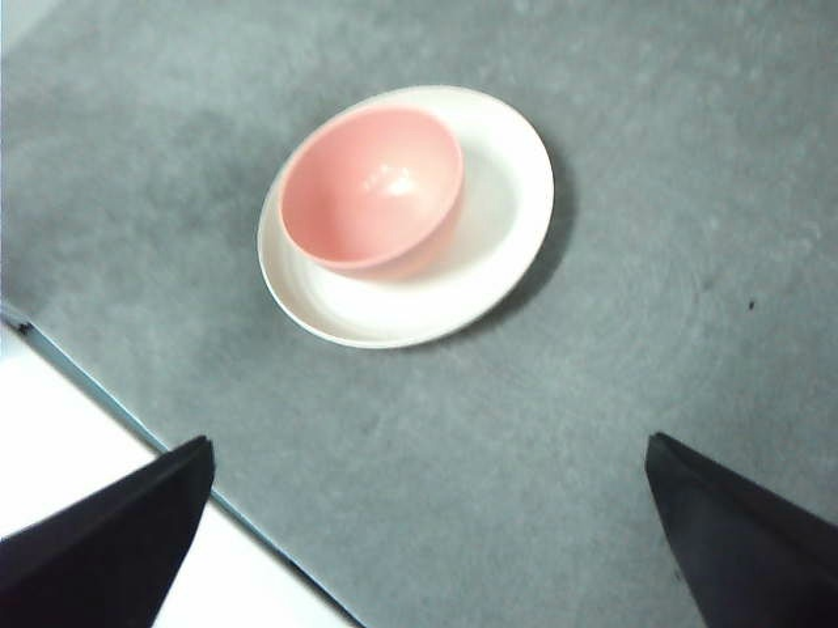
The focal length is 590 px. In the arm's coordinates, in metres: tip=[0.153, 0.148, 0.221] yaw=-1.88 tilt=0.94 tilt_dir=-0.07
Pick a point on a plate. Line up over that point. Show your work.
Plate: at (420, 308)
Going straight down, the gripper lands at: (556, 572)
Error right in the picture ≈ -0.065 m
Error up in the picture ≈ 0.150 m
Picture right, in the arm's axes = (cos(yaw), sin(yaw)) = (cos(-1.88), sin(-1.88)) = (-0.304, -0.953)
Picture up, in the arm's axes = (-sin(yaw), cos(yaw)) = (0.953, -0.304)
Move = error right · picture right + error up · picture up = -0.065 · (-0.304, -0.953) + 0.150 · (0.953, -0.304) = (0.163, 0.016) m
Goal = tip + move = (0.153, 0.148) + (0.163, 0.016) = (0.316, 0.164) m
Distance to move = √(0.163² + 0.016²) = 0.164 m
Lined up already (within 0.02 m)? 0.164 ≥ 0.02, so no
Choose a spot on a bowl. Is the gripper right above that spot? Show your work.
Bowl: at (371, 189)
Going straight down, the gripper lands at: (556, 572)
Error right in the picture ≈ -0.096 m
Error up in the picture ≈ 0.241 m
Picture right, in the arm's axes = (cos(yaw), sin(yaw)) = (cos(-1.88), sin(-1.88)) = (-0.304, -0.953)
Picture up, in the arm's axes = (-sin(yaw), cos(yaw)) = (0.953, -0.304)
Move = error right · picture right + error up · picture up = -0.096 · (-0.304, -0.953) + 0.241 · (0.953, -0.304) = (0.259, 0.018) m
Goal = tip + move = (0.153, 0.148) + (0.259, 0.018) = (0.412, 0.166) m
Distance to move = √(0.259² + 0.018²) = 0.260 m
Lined up (within 0.02 m)? 0.260 ≥ 0.02, so no
